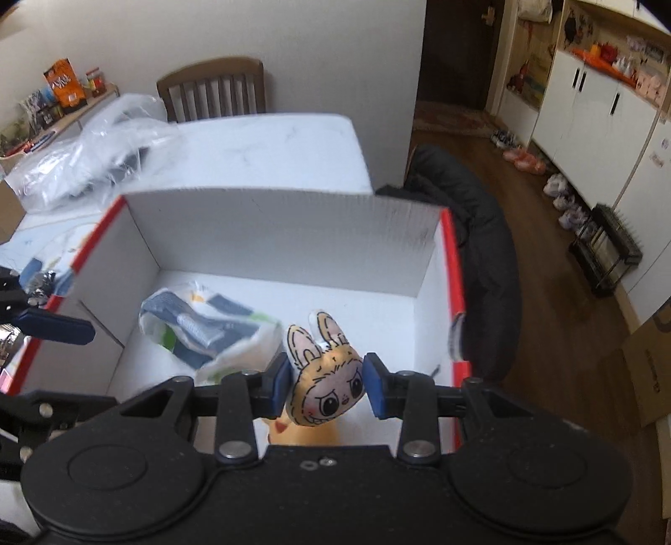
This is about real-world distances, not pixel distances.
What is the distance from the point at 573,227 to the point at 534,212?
0.29 meters

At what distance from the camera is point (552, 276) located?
1249 millimetres

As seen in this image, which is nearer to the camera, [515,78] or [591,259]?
[591,259]

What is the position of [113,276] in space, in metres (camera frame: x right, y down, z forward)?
(-0.196, -0.010, 0.234)

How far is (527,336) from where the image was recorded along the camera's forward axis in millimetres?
1061

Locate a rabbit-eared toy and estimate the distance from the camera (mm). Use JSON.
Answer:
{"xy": [325, 377], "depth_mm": 132}

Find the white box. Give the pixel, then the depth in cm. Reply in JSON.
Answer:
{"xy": [268, 226], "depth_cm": 24.9}

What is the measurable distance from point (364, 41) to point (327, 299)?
3.660 ft

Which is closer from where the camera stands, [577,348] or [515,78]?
[577,348]

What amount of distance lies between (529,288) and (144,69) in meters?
1.94

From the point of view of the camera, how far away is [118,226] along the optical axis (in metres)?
0.23

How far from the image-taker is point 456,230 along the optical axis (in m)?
0.33

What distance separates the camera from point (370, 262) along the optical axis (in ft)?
0.86

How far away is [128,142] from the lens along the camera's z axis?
0.39 meters

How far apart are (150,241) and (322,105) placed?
43.57 inches

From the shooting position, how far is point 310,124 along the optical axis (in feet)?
1.73

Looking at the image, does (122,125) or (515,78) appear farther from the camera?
(515,78)

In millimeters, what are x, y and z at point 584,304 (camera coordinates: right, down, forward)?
(1234, 88, 1142)

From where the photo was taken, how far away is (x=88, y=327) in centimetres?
15.7
